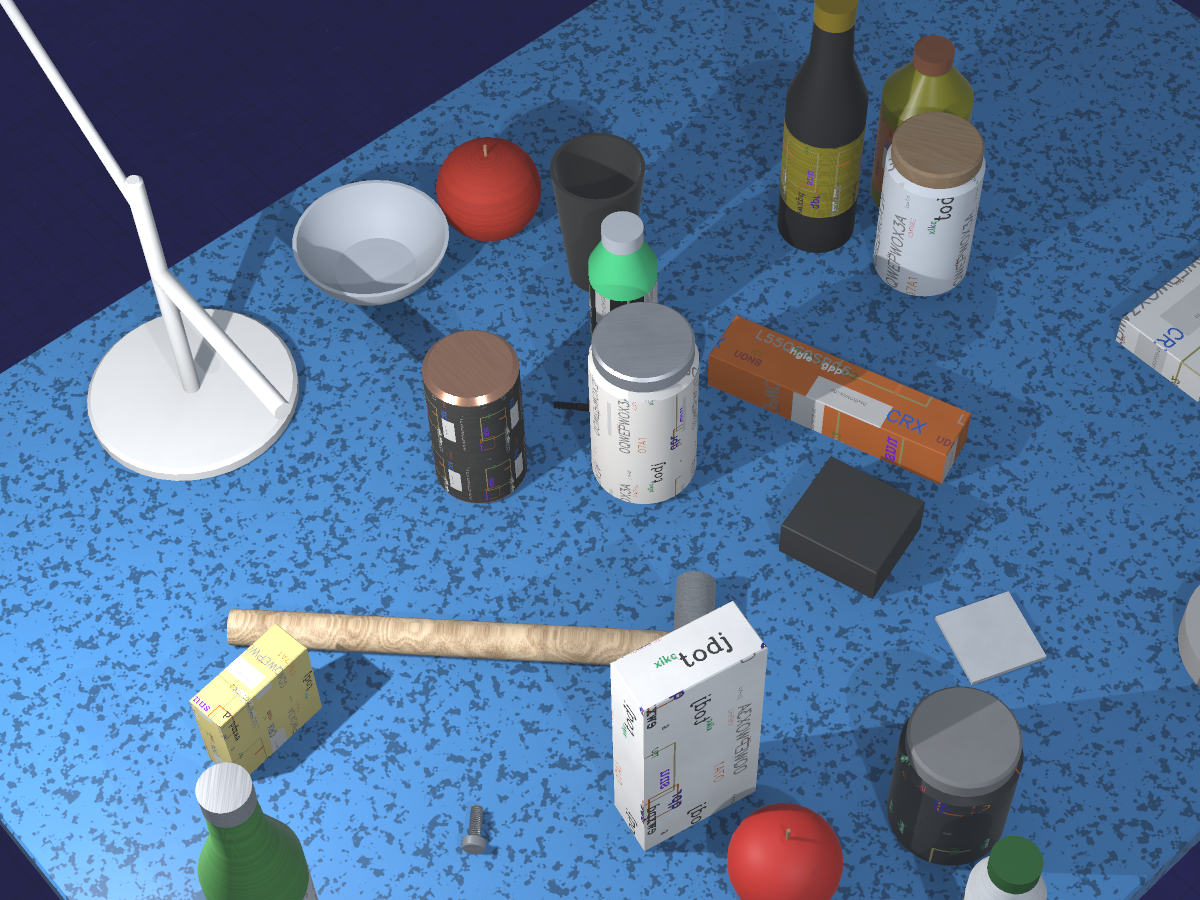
Operator: distance camera pixel (681, 884)
Answer in m. No need to be exact. Just the number.
Robot: 1.3
Operator: Which one is more distant from the lens: the box at (838, 399) or pixel (250, 882)?
Robot: box at (838, 399)
Operator: How long would a straight line from pixel (364, 635) to pixel (354, 138) be (m)? No need to be exact. Just the number.
Robot: 1.6
Operator: Say the depth of the bottle at (246, 843). Answer in m. No need to be exact. Just the number.
Robot: 1.1
Operator: i need the depth for the tile at (990, 637)
Answer in m. No need to be exact. Just the number.
Robot: 1.4
Operator: Is pixel (956, 407) set back farther from the camera than pixel (354, 138)?
Robot: no
Operator: How far are the bottle at (246, 843) and pixel (1034, 722) from each other (m)? No need to be exact. Just the number.
Robot: 0.5
